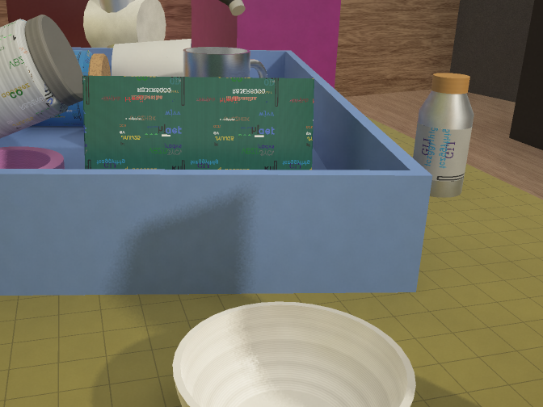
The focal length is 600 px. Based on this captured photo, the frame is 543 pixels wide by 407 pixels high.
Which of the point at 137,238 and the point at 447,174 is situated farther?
the point at 447,174

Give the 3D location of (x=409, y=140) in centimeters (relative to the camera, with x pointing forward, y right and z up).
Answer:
(72.1, 16.2, 7.4)

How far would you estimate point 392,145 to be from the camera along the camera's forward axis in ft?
1.327

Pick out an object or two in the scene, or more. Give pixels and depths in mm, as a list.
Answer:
- bottle [445,133]: 517 mm
- box [197,123]: 436 mm

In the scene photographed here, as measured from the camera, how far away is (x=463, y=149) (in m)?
0.526

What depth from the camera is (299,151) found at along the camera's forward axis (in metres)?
0.447

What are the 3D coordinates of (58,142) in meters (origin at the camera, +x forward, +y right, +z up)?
(0.649, -0.233, 0.067)

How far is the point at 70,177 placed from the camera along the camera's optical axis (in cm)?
32.4

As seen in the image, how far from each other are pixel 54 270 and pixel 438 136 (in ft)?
1.097

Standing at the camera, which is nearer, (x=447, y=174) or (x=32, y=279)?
(x=32, y=279)

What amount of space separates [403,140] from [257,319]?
492mm

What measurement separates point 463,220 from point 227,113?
0.680 ft

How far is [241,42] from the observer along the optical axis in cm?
225.0

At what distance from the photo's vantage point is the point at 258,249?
0.352 m

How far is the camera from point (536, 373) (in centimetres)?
30.1

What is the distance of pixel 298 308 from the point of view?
279mm

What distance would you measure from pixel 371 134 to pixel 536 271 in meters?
0.143
